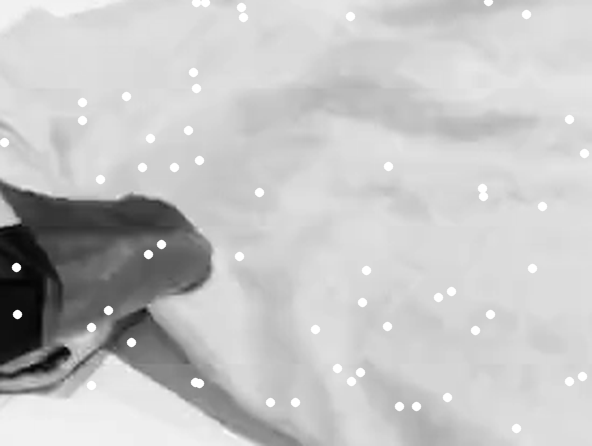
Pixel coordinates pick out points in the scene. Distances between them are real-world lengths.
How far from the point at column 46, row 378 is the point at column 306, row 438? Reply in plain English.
The point at column 306, row 438 and the point at column 46, row 378 sit about 5.2cm from each other.
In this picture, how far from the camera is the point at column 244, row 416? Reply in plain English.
The range from the camera to the point at column 244, row 416 is 16.7cm.
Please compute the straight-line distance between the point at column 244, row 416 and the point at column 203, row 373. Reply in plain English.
The distance from the point at column 244, row 416 to the point at column 203, row 373 is 1.4cm.
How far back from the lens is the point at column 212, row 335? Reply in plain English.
The point at column 212, row 335 is at a depth of 17.3cm.
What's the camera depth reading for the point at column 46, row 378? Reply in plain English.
In this image, the depth of the point at column 46, row 378 is roughly 17.2cm.
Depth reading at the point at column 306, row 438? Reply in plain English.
The camera is separated from the point at column 306, row 438 by 15.8cm.
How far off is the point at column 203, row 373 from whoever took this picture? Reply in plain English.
The distance between the lens and the point at column 203, row 373 is 17.5cm.
